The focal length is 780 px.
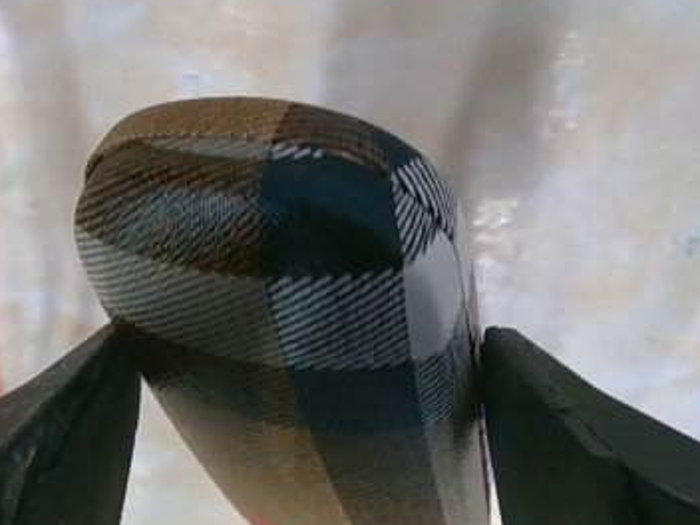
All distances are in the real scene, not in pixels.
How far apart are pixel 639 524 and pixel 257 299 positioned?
0.177 ft

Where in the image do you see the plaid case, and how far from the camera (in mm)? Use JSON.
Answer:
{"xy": [283, 289], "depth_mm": 103}

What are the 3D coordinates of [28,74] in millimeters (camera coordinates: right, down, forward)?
(-88, -52, 211)

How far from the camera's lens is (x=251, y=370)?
0.383 ft

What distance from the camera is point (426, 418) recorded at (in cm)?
12.2

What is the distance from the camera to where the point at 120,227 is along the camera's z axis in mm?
109

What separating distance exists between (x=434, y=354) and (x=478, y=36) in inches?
4.30

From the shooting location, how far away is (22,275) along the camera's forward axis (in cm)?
23.8

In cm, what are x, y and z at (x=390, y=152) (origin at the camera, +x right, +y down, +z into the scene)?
(0.5, -1.5, 10.3)

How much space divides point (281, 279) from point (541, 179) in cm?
12.3

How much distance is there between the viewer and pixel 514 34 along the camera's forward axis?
0.193 m

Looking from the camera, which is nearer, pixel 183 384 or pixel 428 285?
pixel 428 285

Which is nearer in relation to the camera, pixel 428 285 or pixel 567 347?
pixel 428 285

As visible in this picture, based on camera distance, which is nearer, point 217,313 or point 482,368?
point 217,313

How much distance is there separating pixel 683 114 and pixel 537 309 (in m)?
0.065

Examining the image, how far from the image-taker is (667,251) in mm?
211

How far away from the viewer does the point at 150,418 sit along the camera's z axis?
25.5 centimetres

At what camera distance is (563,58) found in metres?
0.194
